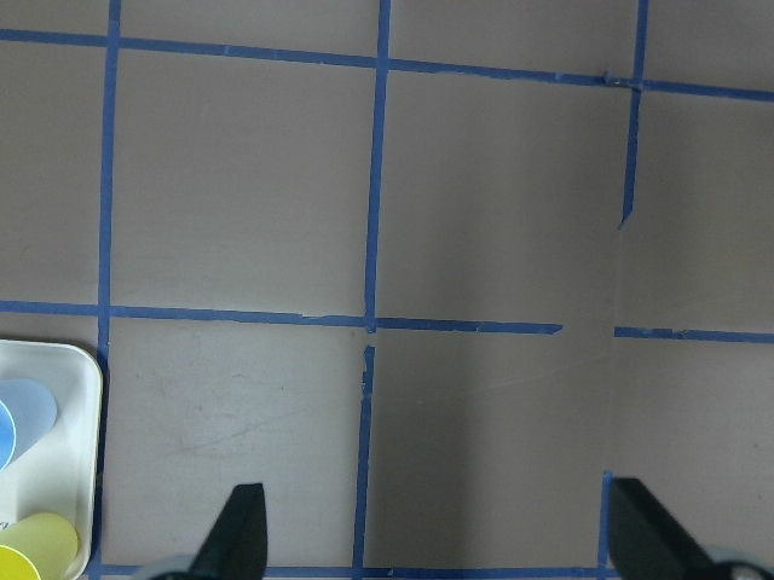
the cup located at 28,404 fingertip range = 43cm
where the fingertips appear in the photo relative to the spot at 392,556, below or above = above
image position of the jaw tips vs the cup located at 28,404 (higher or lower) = lower
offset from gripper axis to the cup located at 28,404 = 31cm to the left / 7cm down
